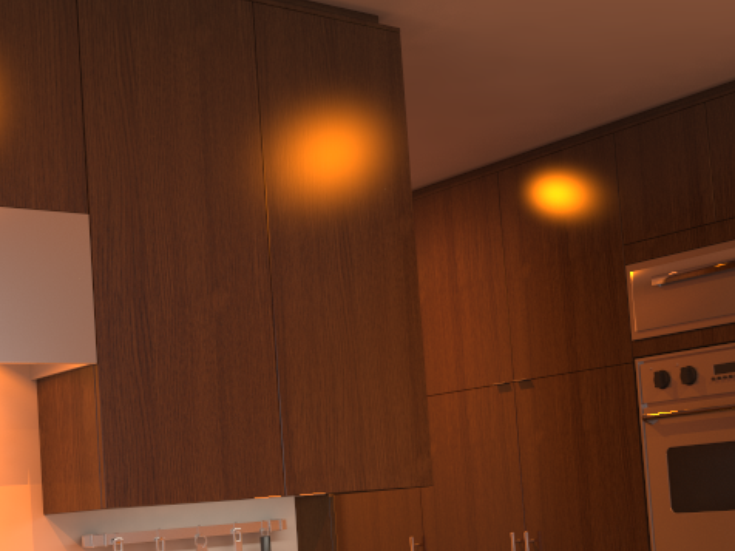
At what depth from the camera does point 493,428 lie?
5102mm

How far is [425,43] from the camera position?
385 cm

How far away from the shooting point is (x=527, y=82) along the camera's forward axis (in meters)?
4.25

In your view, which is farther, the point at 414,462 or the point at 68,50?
the point at 414,462

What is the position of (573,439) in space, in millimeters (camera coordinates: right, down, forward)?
(726, 575, 4766)

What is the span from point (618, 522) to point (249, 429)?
190 cm

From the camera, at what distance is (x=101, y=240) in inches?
117

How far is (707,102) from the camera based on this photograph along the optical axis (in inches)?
172

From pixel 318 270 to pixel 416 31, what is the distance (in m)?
0.82

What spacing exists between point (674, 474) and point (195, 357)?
1962mm

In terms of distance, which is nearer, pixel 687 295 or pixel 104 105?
pixel 104 105

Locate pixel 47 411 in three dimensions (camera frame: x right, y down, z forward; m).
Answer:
(-0.71, 0.31, 3.11)

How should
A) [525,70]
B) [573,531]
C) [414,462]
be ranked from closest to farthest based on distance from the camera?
[414,462] < [525,70] < [573,531]

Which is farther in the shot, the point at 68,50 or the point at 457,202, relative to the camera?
the point at 457,202

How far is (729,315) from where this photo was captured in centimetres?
424

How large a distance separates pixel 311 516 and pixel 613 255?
157 centimetres

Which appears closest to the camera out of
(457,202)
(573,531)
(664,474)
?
(664,474)

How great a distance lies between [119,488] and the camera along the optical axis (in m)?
2.90

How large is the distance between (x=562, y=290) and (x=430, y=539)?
3.96 ft

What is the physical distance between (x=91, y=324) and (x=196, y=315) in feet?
0.83

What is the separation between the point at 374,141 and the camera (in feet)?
11.4

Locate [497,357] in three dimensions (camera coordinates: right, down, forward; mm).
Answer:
(488, 305, 5105)

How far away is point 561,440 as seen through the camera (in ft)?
15.8
